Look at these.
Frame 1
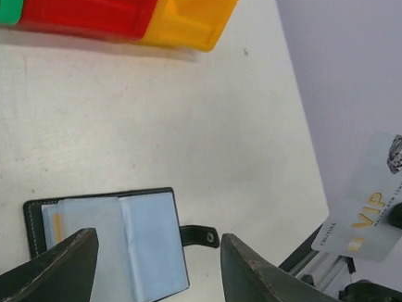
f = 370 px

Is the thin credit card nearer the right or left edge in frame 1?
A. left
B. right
B
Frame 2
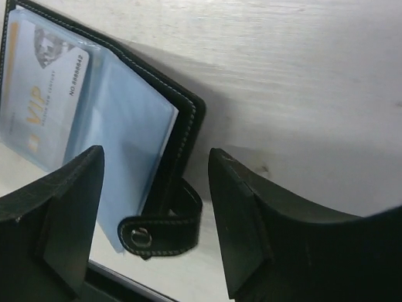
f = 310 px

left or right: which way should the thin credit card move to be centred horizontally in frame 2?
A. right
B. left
A
